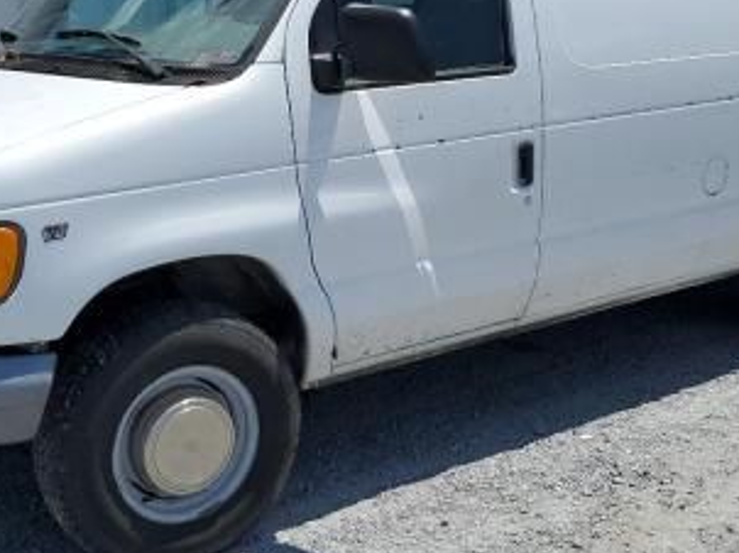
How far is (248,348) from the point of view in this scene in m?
4.27

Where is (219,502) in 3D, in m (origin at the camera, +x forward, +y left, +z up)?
(4.35, 0.49, -0.73)

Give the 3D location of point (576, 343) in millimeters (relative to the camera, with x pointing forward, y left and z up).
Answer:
(6719, -1042, -337)

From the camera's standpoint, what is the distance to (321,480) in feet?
16.5

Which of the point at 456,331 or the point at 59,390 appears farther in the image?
the point at 456,331

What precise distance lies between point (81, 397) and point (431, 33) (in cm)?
181

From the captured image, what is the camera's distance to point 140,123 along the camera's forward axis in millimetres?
3995

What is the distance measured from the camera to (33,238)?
3797mm

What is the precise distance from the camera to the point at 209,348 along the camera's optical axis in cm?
419

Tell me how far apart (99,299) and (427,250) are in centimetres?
121

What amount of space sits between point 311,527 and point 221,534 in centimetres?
40

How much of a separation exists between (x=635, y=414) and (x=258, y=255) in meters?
2.18

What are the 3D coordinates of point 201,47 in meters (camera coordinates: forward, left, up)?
(4.37, 0.55, 0.76)

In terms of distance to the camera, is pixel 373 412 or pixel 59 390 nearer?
pixel 59 390

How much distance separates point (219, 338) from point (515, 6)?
5.72ft

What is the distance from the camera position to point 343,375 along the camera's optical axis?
4.69m

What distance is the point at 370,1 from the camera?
15.0ft

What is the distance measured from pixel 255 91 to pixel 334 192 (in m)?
0.45

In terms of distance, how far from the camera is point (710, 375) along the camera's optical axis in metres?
6.26

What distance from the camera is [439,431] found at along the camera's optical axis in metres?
5.51

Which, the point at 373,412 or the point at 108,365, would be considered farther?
the point at 373,412
